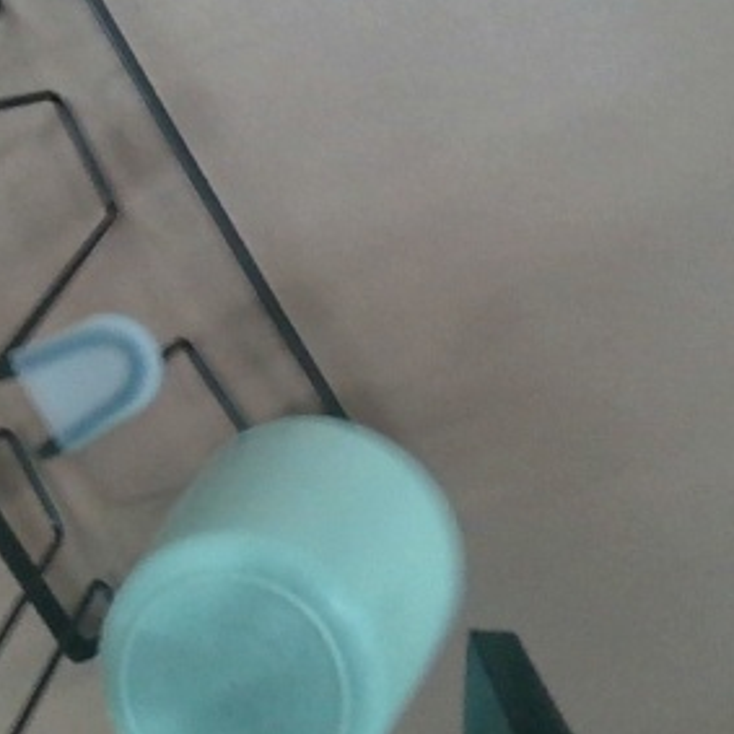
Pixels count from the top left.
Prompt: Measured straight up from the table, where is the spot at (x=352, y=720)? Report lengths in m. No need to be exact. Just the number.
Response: 0.15

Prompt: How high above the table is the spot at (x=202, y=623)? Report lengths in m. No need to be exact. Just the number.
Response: 0.14

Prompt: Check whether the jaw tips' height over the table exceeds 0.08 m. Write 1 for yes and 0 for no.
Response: 1

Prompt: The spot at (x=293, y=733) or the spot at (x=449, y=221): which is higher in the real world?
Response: spot at (x=293, y=733)

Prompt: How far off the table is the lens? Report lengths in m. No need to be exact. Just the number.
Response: 0.32

